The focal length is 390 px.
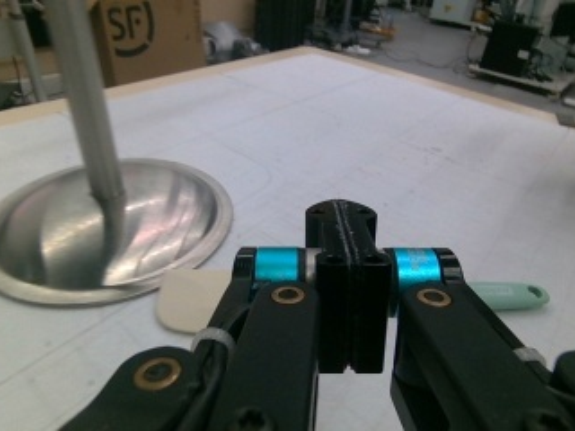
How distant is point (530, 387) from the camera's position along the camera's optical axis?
0.049 metres

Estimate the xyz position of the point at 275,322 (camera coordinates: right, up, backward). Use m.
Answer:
(-0.002, -0.017, -0.062)

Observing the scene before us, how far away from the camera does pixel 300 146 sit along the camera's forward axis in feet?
1.173

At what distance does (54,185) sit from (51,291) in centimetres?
9.3

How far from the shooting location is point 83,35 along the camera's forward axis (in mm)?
189

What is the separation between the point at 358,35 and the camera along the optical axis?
372.6cm

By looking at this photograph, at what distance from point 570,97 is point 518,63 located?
438 mm

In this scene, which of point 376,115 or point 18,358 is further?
point 376,115

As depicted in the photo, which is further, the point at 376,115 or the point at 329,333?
the point at 376,115

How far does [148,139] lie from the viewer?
34.8 cm

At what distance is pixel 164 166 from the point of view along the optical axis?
11.99 inches

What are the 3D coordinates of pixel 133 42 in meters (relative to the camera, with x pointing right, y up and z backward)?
(-0.665, 0.752, -1.703)

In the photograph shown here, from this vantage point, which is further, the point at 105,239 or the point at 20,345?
the point at 105,239

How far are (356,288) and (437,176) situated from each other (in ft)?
0.925

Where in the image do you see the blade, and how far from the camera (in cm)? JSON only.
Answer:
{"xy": [189, 299], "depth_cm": 20.1}

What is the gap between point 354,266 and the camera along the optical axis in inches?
3.00

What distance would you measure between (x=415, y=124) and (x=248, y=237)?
26.4cm

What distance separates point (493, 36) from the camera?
2.782 metres
